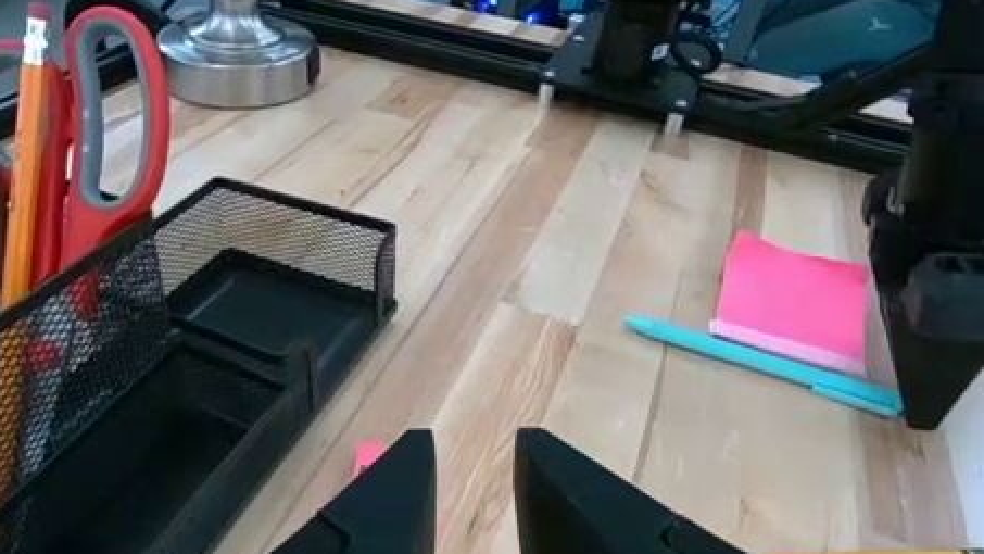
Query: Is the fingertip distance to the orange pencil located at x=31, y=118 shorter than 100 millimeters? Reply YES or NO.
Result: NO.
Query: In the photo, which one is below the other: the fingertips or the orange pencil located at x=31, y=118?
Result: In the photo, the fingertips are below the orange pencil located at x=31, y=118.
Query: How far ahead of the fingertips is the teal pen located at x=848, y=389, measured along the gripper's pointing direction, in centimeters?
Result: 21.9 centimeters from the fingertips.
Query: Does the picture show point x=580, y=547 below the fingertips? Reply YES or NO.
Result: YES.
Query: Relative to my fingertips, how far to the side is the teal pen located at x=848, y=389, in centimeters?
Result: 20.2 centimeters right, roughly.
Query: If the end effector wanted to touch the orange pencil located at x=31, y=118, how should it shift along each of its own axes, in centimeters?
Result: Move 13.3 centimeters left, 4.6 centimeters up and 13.6 centimeters forward.
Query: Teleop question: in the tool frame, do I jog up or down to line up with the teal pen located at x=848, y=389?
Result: In the tool frame, pointing straight at the teal pen located at x=848, y=389 requires the gripper to move down.
